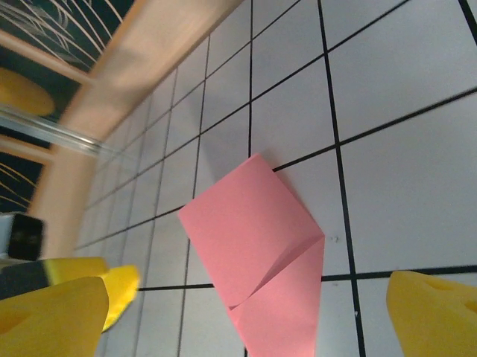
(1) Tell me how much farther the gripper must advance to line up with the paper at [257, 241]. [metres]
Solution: Around 0.127 m to go.
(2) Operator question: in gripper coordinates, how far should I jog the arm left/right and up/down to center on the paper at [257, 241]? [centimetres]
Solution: Shift 1.3 cm to the right and 7.9 cm down.
